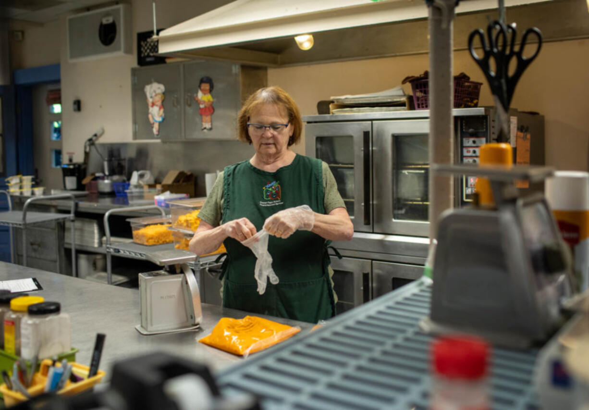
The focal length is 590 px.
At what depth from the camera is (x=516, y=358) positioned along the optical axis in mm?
787

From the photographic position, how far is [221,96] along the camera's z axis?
5523mm

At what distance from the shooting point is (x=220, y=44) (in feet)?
10.5

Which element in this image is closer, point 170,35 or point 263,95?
point 263,95

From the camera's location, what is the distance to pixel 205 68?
5641mm

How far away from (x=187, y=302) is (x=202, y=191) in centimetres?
422

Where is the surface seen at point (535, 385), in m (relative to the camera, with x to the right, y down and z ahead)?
(0.28, 0.21, 0.69)

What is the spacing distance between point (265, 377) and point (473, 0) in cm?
227

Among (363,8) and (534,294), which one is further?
(363,8)

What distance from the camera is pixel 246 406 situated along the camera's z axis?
1.98 feet

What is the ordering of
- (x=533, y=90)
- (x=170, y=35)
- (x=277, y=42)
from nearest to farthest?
(x=170, y=35) < (x=533, y=90) < (x=277, y=42)

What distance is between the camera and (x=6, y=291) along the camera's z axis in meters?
1.88

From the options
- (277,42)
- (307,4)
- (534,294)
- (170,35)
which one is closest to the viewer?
(534,294)

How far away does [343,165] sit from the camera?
4.20 m

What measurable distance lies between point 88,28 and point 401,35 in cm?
414

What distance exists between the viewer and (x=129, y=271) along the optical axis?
580 centimetres

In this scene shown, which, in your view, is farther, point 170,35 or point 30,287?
point 170,35

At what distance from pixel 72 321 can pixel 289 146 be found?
4.06ft

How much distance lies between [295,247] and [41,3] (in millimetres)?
5946

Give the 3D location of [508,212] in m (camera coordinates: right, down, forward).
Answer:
(0.29, 0.01, 0.81)

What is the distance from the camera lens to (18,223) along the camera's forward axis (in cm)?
531

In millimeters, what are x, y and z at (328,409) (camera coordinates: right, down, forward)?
(38, 231, 666)

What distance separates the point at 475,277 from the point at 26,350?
49.4 inches
